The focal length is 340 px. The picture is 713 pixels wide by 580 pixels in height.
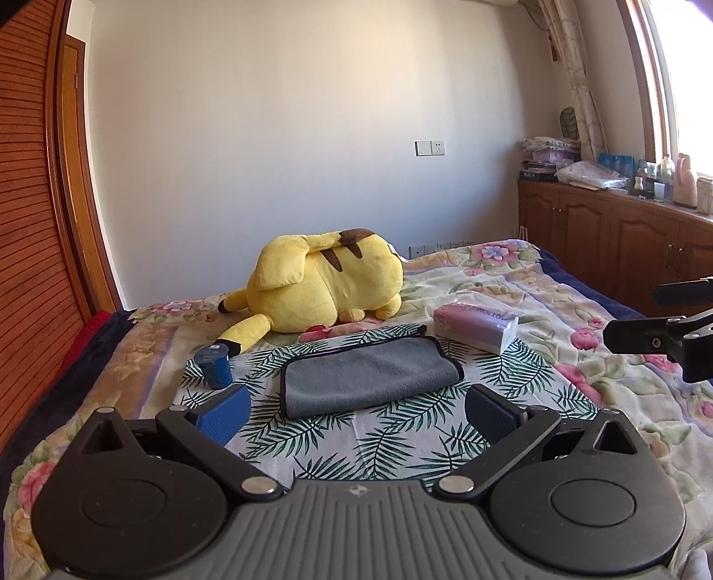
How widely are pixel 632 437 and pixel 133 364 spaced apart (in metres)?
0.831

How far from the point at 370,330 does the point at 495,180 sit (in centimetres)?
153.7

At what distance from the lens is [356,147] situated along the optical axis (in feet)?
5.447

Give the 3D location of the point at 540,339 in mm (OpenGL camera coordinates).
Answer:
(394, -102, -634)

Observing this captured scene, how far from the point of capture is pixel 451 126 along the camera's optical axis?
168.5cm

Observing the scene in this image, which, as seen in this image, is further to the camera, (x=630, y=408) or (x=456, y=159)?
(x=456, y=159)

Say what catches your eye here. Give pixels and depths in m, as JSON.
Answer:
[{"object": "small blue cup", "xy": [216, 365], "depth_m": 0.544}, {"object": "pink tissue pack", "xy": [474, 329], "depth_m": 0.596}, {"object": "grey towel", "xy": [371, 374], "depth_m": 0.554}, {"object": "yellow plush toy", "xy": [321, 286], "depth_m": 0.776}]

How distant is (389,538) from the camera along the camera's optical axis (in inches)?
1.73

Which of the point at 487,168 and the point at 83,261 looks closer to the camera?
the point at 83,261

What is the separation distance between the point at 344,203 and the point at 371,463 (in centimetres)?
153.6

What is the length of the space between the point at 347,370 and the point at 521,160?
1868 mm

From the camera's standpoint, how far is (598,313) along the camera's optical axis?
2.254 feet

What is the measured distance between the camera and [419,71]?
1.550m

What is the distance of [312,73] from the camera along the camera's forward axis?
148.2 cm

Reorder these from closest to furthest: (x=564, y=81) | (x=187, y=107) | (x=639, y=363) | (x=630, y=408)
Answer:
(x=630, y=408)
(x=639, y=363)
(x=187, y=107)
(x=564, y=81)

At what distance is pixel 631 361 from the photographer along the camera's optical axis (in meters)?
0.497

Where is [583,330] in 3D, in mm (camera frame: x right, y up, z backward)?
(520, -85, -633)

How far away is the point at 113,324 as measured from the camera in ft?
2.568
